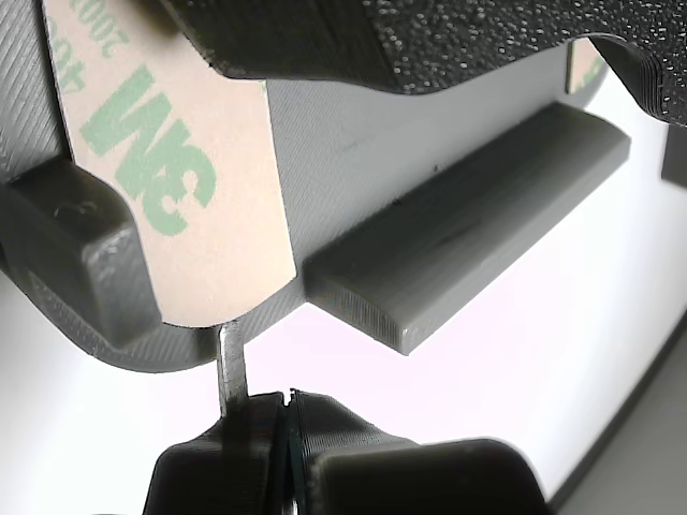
Input: Looking at this photo, what's the depth of the spot at pixel (646, 464)?
Output: ~71.8 cm
Input: Is the spot at pixel (18, 42) or the spot at pixel (630, 472) the nearer one?
Output: The spot at pixel (18, 42)
Input: How far apart, point to point, are the spot at pixel (630, 472) and the spot at pixel (376, 25)?
Output: ~75.3 cm
Input: I need the actual distance from the spot at pixel (129, 39) to the spot at pixel (55, 45), not the on-screen one.
Output: ~1.0 cm
Input: How far does the camera sit from the spot at pixel (376, 25)?
Output: ~6.1 cm
Input: I'd like to know the distance between the spot at pixel (18, 42) and the spot at pixel (646, 464).
Output: ~77.6 cm
